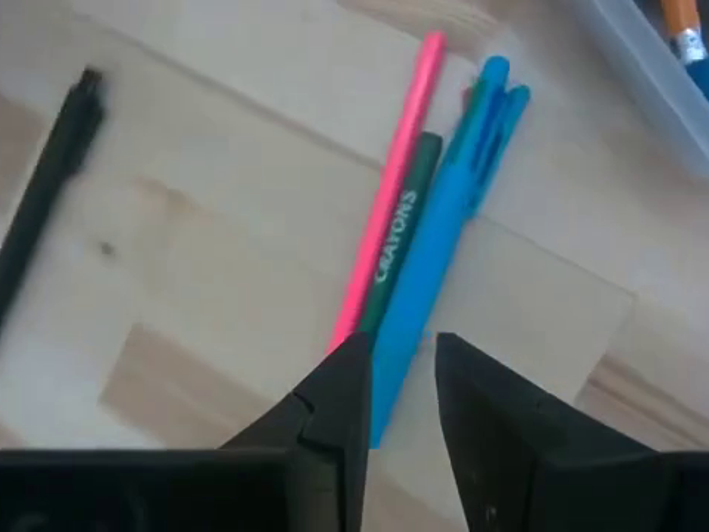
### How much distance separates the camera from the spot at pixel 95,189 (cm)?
19.1 centimetres.

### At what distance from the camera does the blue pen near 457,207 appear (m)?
0.152 metres.

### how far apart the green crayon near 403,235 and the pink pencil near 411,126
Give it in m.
0.037 metres.

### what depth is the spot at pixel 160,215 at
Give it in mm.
185 millimetres.

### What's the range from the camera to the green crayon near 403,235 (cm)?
15.8 centimetres.

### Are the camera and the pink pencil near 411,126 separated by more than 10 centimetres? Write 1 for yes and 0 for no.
1

